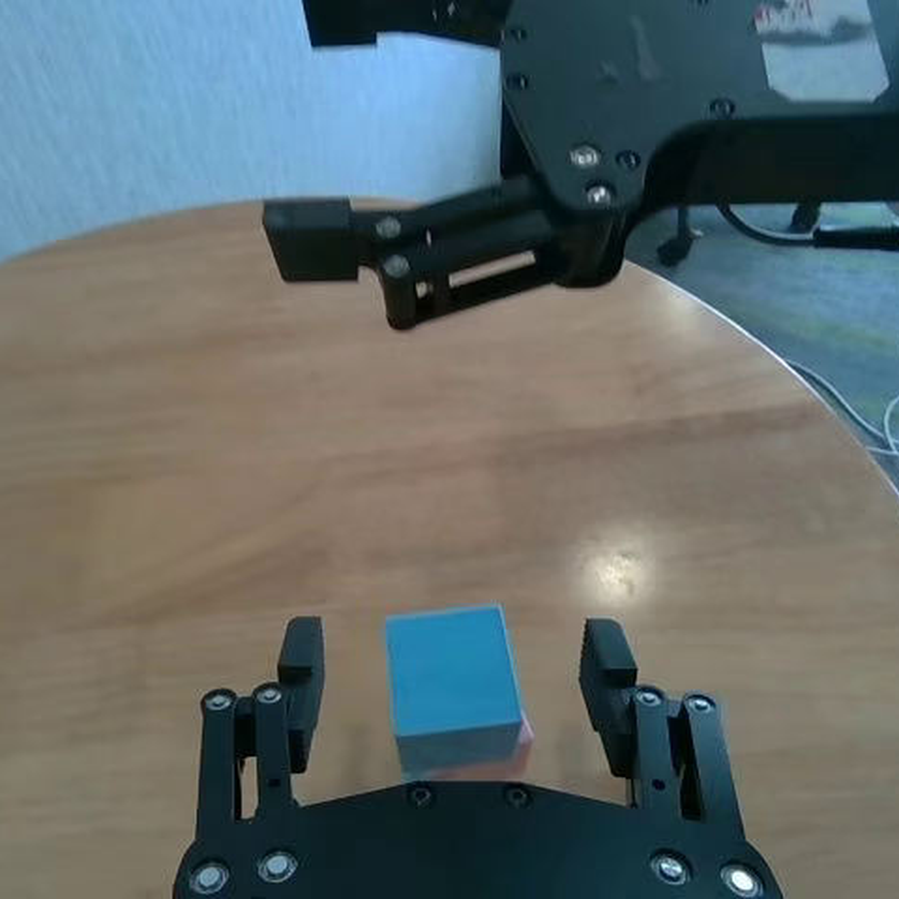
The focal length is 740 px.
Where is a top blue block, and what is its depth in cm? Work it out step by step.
Location: (450, 663)
Opposite edges: (391, 677), (514, 666)
Span in the image = sqrt((514 - 391)^2 + (677 - 666)^2) = 123 px
Actual span: about 2.9 cm
Distance = focal length * actual span / span in the image = 740 * 2.9 / 123 = 17.4 cm
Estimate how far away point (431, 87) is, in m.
1.141
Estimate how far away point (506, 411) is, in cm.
35.3
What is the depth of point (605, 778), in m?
0.242
